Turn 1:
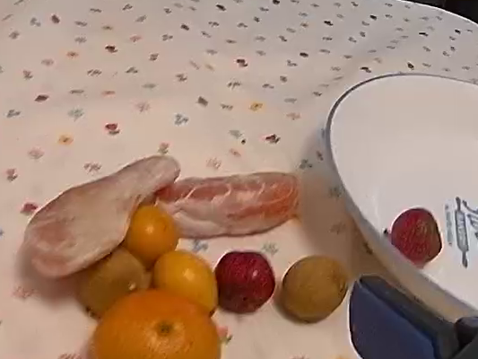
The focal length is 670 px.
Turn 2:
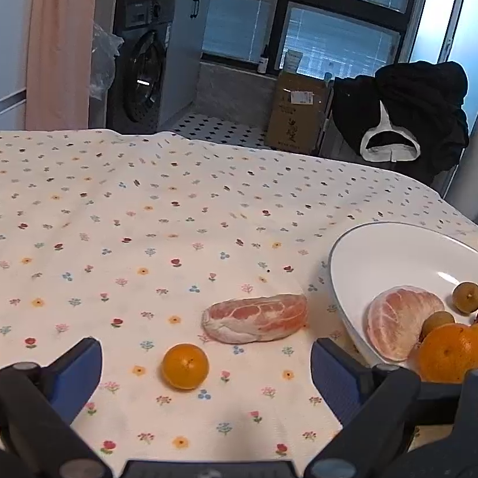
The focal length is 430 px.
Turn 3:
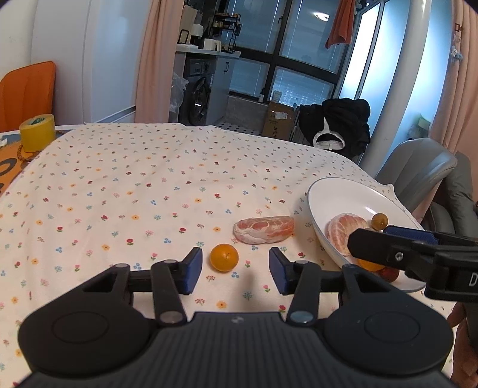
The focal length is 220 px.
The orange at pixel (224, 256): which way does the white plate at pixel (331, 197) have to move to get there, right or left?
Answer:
left
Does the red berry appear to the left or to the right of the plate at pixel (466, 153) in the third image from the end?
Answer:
left
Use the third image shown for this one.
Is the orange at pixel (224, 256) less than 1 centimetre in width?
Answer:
no
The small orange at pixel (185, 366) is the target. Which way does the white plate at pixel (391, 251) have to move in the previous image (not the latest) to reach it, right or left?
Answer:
left
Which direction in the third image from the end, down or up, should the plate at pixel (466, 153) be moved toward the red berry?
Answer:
down
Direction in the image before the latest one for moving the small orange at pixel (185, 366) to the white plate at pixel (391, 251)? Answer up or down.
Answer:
up
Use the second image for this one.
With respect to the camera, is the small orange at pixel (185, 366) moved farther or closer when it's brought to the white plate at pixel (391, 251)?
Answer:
farther
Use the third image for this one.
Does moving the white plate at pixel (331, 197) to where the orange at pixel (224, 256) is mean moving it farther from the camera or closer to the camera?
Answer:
closer
